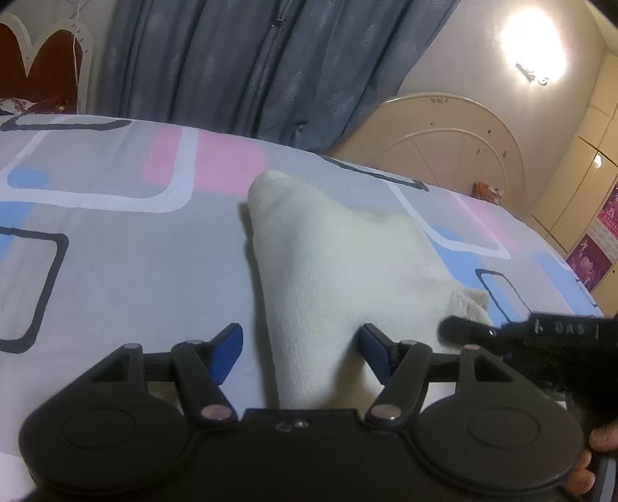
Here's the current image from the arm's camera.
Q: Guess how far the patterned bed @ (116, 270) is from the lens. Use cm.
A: 16.4
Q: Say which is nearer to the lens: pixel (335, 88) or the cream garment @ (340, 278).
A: cream garment @ (340, 278)
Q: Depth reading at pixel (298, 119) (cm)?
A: 111.5
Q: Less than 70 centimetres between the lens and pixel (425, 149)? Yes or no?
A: No
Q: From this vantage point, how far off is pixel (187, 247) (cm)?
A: 20.6
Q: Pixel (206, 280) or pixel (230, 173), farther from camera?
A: pixel (230, 173)
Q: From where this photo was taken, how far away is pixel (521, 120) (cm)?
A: 136.6
